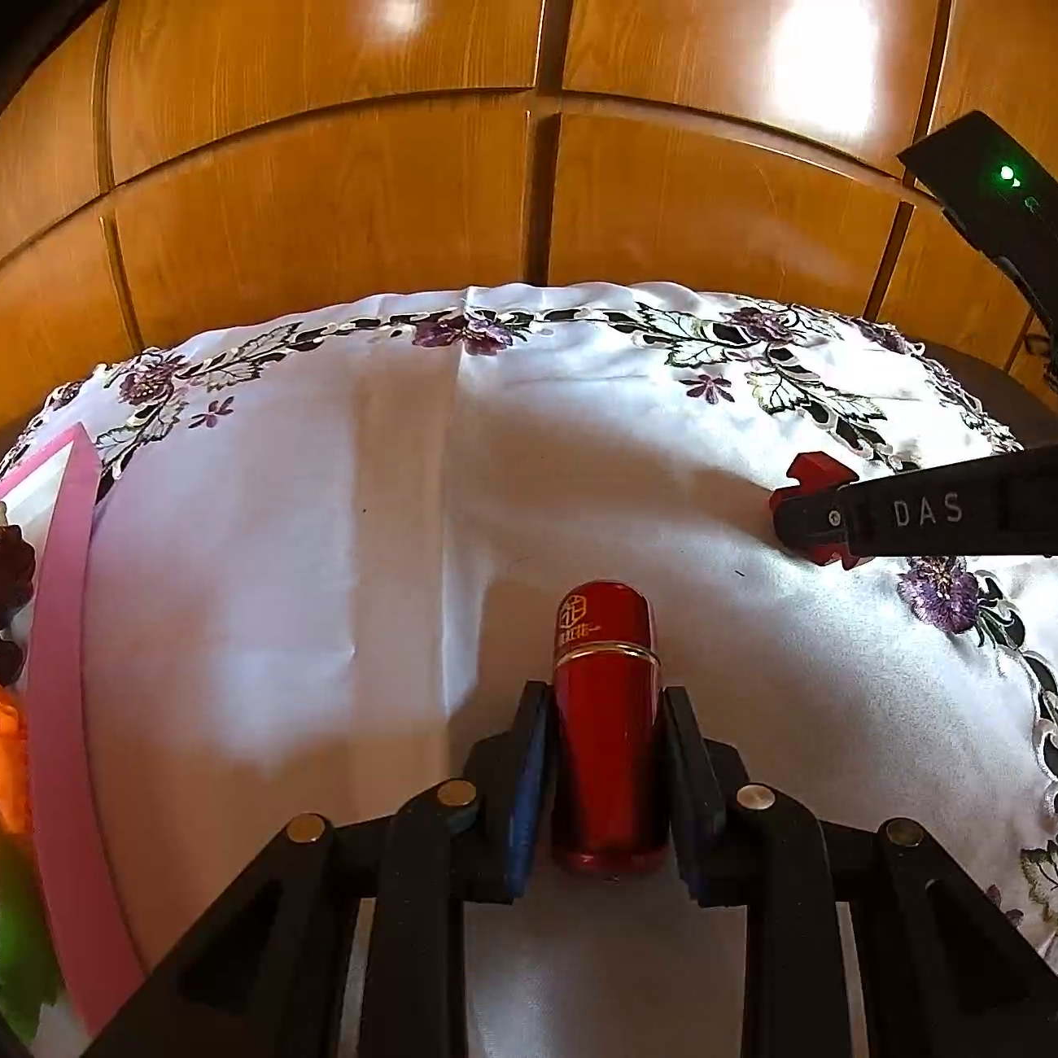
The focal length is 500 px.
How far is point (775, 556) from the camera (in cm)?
17.6
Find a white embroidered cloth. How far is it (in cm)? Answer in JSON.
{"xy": [351, 516], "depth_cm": 15.8}
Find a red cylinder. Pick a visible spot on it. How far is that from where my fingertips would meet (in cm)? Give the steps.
Where the fingertips would meet: pixel (602, 699), depth: about 13.1 cm
Red cylinder: pixel (608, 817), depth: about 8.8 cm
Forward = object depth - fingertip depth = 8.8 - 13.1 = -4.3 cm
Right of the fingertips: about 0.1 cm
Down from the fingertips: about 1.3 cm
Straight-line distance = sqrt(forward^2 + right^2 + down^2) = sqrt((-4.3)^2 + 0.1^2 + 1.3^2) = 4.5 cm
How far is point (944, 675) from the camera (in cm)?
14.6
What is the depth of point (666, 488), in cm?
19.3
